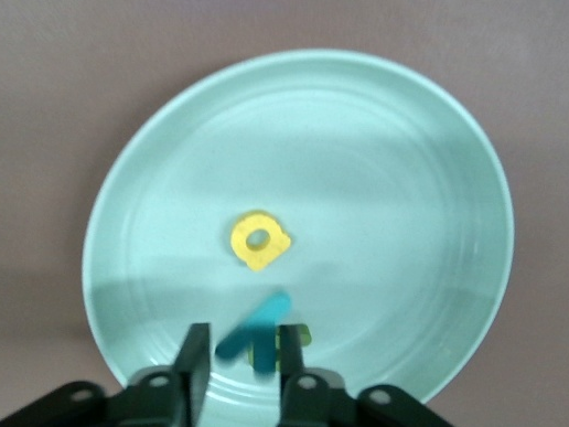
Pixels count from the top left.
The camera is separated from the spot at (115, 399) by 0.117 meters.
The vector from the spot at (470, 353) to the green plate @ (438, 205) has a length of 0.079 meters.
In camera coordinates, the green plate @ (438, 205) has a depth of 0.213 meters.
